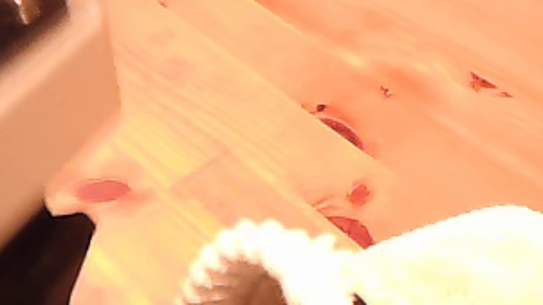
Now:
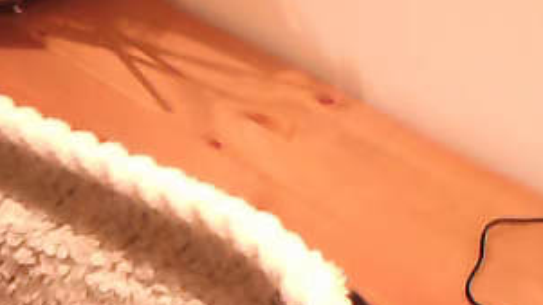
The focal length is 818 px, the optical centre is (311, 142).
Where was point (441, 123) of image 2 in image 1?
out of view
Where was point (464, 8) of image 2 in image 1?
out of view
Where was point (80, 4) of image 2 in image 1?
out of view
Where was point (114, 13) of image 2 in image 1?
out of view
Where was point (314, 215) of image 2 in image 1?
out of view
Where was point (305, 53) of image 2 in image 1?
out of view
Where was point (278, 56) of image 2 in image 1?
out of view
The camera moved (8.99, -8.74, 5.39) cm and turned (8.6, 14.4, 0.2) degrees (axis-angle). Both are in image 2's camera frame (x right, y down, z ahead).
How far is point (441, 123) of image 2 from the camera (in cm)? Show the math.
Same point in image 1: out of view, so can't triangulate
Estimated depth ≈ 67.7 cm
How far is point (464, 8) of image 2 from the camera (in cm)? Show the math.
Same point in image 1: out of view, so can't triangulate
Estimated depth ≈ 62.3 cm
